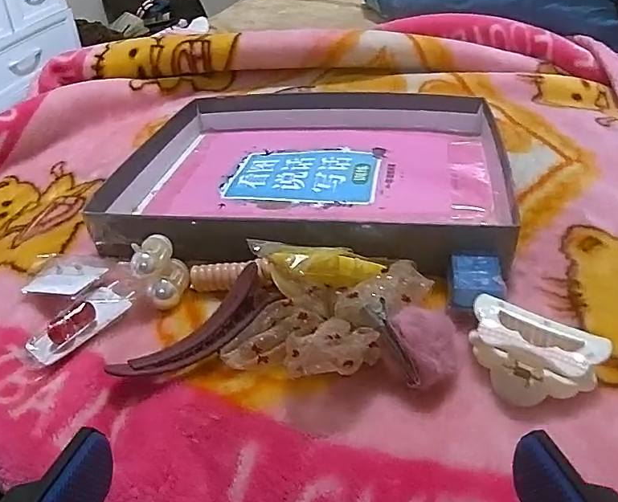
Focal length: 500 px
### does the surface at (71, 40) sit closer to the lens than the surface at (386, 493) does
nope

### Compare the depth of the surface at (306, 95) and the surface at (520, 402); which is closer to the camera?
surface at (520, 402)

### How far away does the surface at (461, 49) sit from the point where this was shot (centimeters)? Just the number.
57.3

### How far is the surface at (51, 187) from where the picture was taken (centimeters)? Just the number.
49.0

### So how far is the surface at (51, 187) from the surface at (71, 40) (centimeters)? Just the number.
135.0

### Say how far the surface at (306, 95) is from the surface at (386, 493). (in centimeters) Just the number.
39.8

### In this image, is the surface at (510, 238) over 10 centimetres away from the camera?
yep

